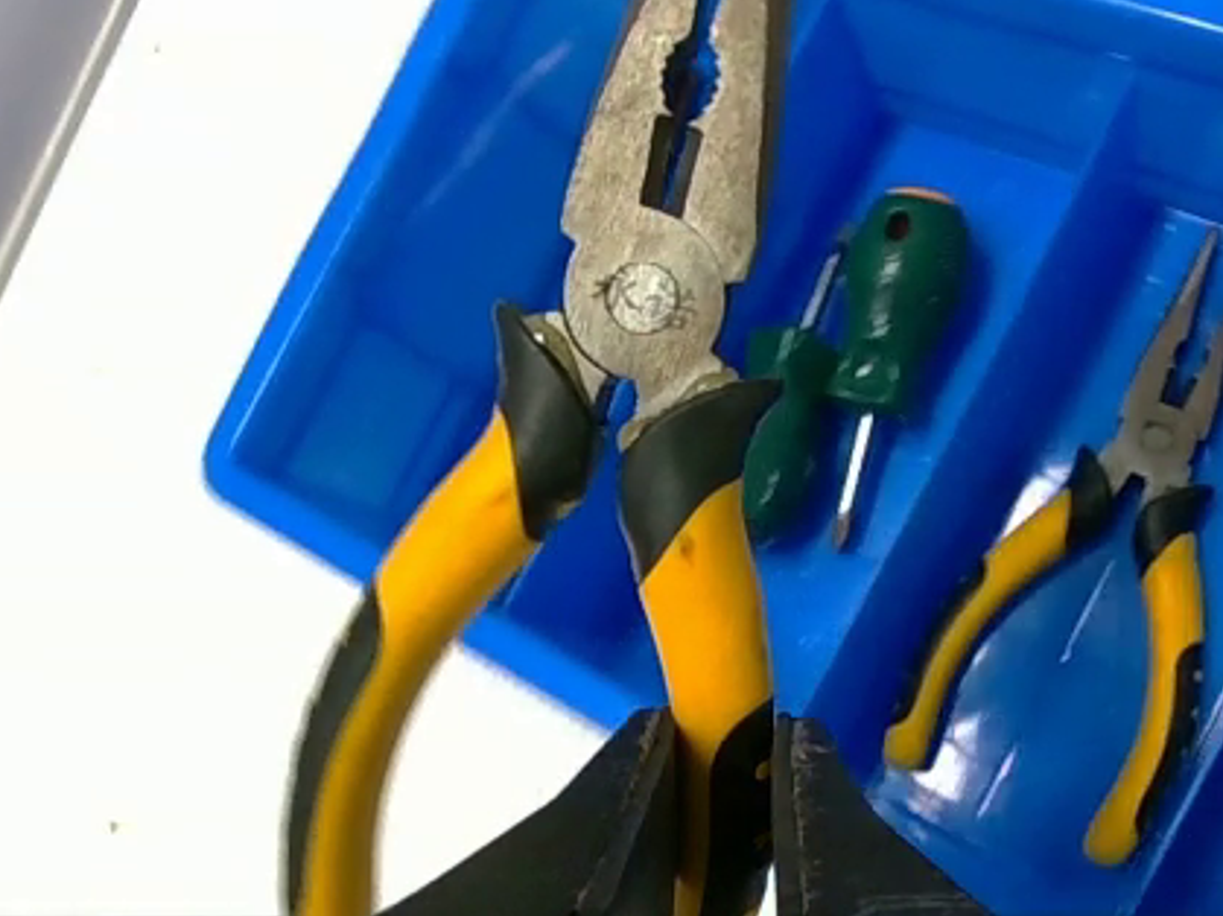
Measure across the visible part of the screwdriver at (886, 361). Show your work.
True span ≈ 9.3 cm
Endpoints: (852, 534), (920, 191)
Apparent span = √((920 - 852)² + (534 - 191)²) = 350 px
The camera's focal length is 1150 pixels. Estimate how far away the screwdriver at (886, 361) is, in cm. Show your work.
Depth = focal length × true span / apparent span = 1150 × 9.3 / 350 = 30.6 cm
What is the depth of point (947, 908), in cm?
8.1
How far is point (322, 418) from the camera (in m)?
0.315
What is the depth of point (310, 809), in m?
0.142
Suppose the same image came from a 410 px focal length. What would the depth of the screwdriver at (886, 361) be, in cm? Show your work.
Depth = focal length × true span / apparent span = 410 × 9.3 / 350 = 10.9 cm
